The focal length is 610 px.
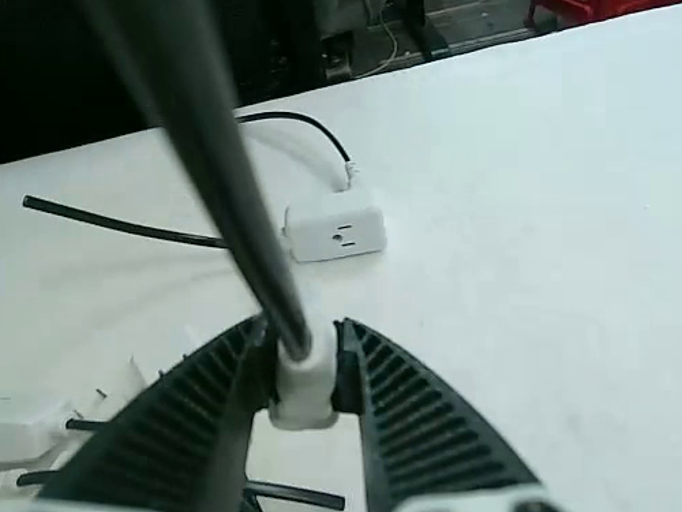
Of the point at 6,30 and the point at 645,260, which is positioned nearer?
the point at 645,260

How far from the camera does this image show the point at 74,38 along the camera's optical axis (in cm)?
51.7

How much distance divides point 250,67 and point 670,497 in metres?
0.507

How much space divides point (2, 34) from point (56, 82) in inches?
2.20

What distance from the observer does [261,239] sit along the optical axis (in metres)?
0.071

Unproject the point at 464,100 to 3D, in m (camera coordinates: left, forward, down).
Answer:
(-0.078, 0.386, -0.098)

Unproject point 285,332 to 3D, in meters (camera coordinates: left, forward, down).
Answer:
(0.009, 0.102, 0.013)

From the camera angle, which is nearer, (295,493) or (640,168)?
(295,493)

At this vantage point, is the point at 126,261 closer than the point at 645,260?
No

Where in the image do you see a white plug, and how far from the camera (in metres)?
(302, 389), 0.122 metres

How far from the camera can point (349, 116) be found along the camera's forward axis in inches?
15.54

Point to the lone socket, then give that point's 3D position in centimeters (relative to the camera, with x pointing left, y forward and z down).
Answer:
[333,232], at (0.4, 30.0, -1.1)

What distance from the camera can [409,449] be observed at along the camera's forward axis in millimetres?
92

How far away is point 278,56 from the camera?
0.611 metres

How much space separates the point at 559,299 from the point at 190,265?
0.185 metres

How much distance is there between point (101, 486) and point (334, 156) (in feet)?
0.994

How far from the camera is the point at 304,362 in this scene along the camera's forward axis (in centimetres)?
11.8

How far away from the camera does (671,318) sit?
0.259 m

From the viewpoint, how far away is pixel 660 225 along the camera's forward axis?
293 mm
